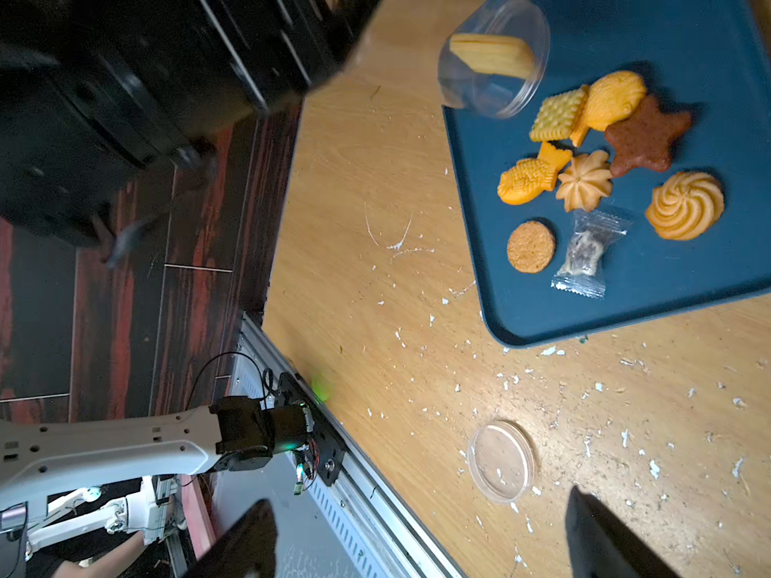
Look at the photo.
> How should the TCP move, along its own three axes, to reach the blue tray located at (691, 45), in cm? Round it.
18 centimeters right / 13 centimeters up / 23 centimeters forward.
